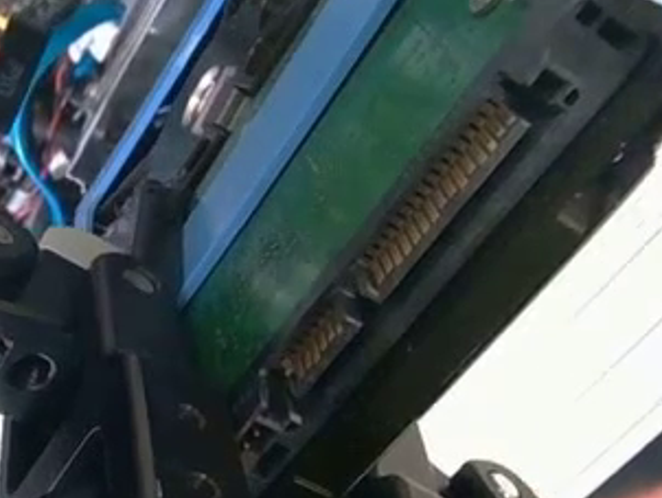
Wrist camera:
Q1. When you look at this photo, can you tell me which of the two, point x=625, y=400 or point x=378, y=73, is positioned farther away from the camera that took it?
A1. Point x=625, y=400

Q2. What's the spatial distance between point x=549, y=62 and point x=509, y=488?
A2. ~59 millimeters

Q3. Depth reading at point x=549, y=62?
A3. ~91 millimeters

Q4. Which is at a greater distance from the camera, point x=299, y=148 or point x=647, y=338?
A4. Point x=647, y=338

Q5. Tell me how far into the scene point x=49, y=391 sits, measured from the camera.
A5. ~104 millimeters

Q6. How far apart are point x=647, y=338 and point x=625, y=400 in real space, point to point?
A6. ~40 millimeters

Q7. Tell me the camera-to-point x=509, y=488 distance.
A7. ~121 millimeters

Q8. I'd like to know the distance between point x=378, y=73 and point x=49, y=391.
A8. ~58 millimeters

